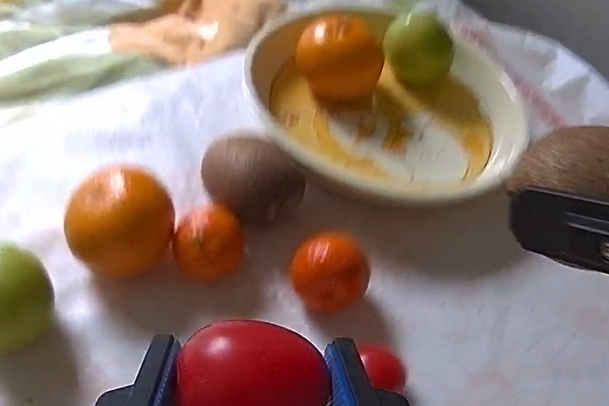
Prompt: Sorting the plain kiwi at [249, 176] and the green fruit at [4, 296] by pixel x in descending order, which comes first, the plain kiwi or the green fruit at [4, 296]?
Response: The plain kiwi.

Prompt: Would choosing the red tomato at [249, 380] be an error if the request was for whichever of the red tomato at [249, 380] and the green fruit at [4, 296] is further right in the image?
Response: No.

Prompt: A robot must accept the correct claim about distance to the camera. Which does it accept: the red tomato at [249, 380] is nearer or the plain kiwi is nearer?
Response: The red tomato is nearer.

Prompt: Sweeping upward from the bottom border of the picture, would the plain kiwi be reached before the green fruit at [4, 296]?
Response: No.

